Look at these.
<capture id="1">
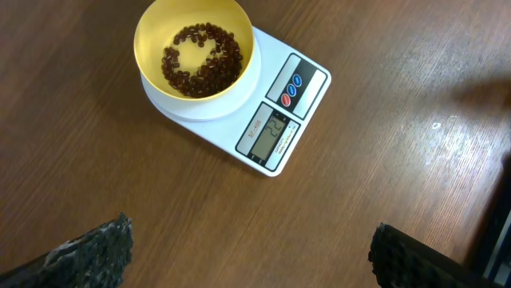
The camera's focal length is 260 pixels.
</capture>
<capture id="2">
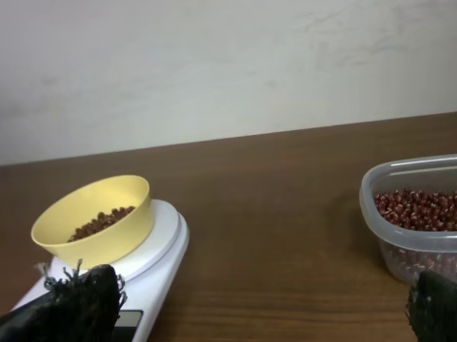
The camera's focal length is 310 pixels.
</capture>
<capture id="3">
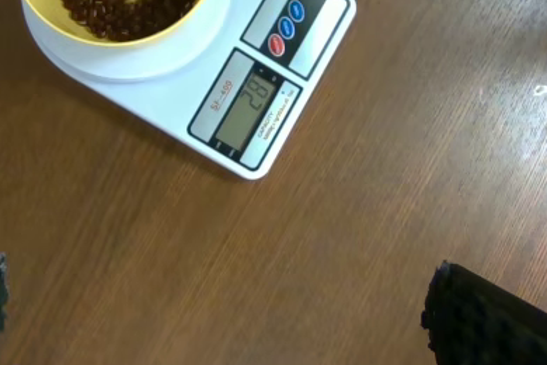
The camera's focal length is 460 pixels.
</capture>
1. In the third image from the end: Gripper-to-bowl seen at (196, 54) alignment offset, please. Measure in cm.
left 6.8 centimeters and up 3.4 centimeters
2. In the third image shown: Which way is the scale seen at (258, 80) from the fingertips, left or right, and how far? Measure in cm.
right 2.4 centimeters
